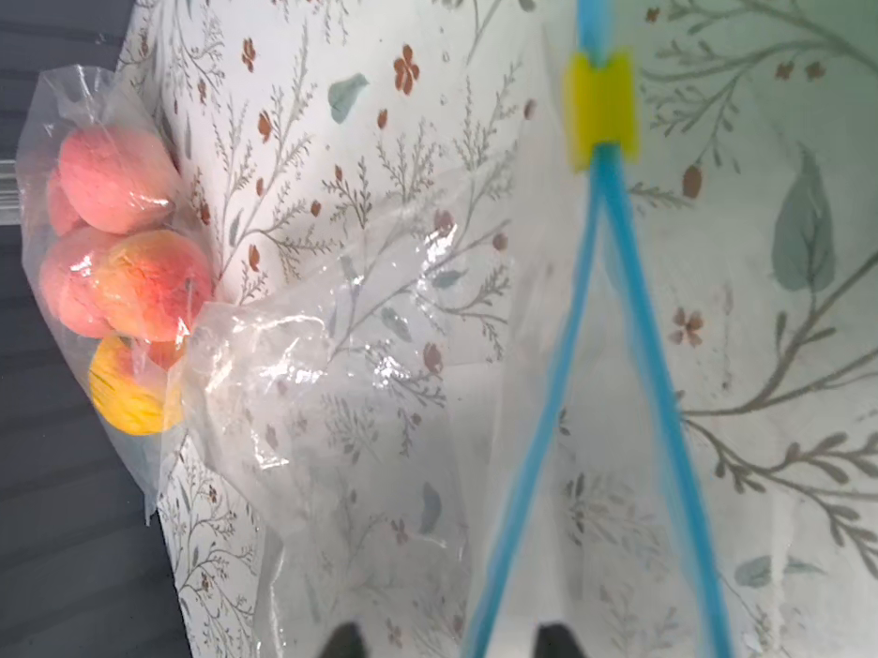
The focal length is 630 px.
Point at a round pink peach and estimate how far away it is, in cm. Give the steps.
Position in the image: (119, 176)
Opposite edges: (59, 179), (180, 179)
Span in the image = 180 − 59 = 121 px
True span ≈ 7.8 cm
Distance from the camera = focal length × true span ÷ span in the image = 630 × 7.8 ÷ 121 = 40.6 cm
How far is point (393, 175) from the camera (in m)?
0.27
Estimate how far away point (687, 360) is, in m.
0.18
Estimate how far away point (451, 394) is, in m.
0.26
